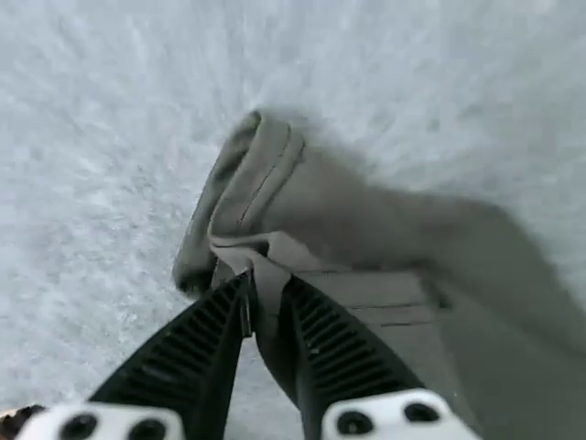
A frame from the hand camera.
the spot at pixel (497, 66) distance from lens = 15.7 centimetres
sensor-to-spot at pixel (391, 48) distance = 15.4 centimetres
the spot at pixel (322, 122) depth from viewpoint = 16.5 centimetres
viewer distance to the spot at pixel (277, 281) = 12.9 centimetres
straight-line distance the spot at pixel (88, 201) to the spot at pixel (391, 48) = 13.7 centimetres
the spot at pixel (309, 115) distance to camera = 16.3 centimetres
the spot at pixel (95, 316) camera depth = 20.6 centimetres
